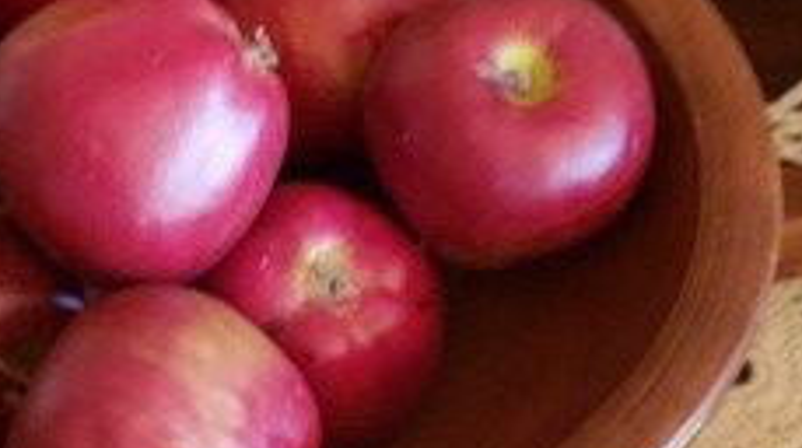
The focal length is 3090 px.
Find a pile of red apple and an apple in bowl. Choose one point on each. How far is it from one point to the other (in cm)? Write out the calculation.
Pile of red apple: pixel (155, 176), depth ≈ 73.4 cm
Apple in bowl: pixel (509, 120), depth ≈ 75.5 cm
Offset across the image ≈ 8.7 cm
Depth offset = 75.5 − 73.4 = 2.1 cm
Straight-line distance = √(offset across the image² + depth offset²) = √(8.7² + 2.1²) = 8.9 cm
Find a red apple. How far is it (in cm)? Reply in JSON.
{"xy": [159, 439], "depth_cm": 70.4}
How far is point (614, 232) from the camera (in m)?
0.786
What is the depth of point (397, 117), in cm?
77.0
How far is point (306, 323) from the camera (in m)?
0.758
